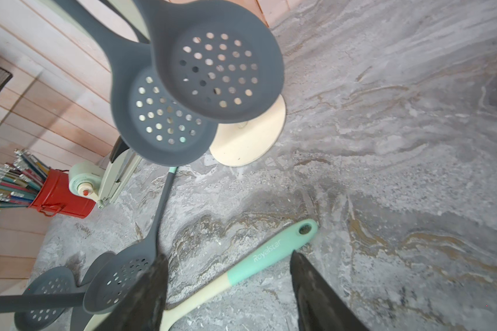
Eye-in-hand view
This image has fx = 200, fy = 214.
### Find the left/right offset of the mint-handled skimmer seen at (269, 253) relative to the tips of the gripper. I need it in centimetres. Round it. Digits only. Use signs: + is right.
4

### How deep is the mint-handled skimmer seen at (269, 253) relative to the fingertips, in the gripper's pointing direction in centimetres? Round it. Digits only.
7

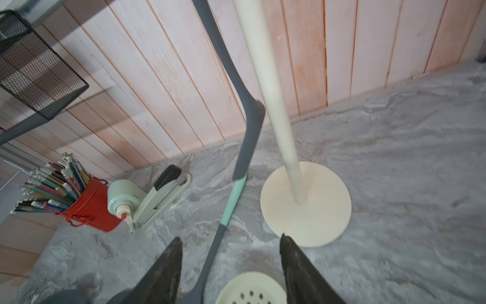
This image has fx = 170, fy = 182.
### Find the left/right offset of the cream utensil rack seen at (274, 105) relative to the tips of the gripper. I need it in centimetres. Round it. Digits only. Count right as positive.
3

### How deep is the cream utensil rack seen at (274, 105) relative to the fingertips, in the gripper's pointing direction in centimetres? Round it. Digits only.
9

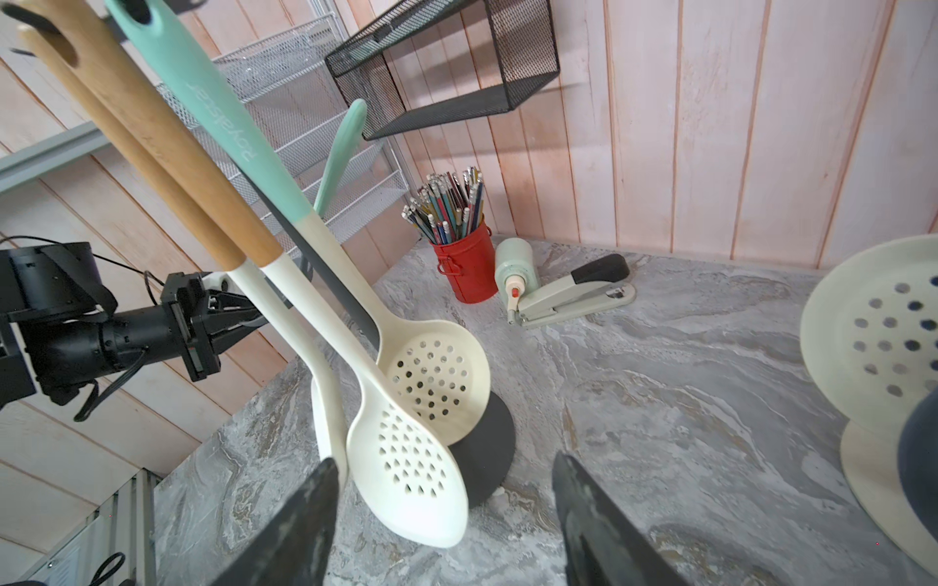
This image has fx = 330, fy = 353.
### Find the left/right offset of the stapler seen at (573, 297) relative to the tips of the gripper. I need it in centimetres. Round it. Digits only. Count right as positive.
16

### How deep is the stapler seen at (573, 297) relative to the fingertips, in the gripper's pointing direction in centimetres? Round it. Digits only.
33

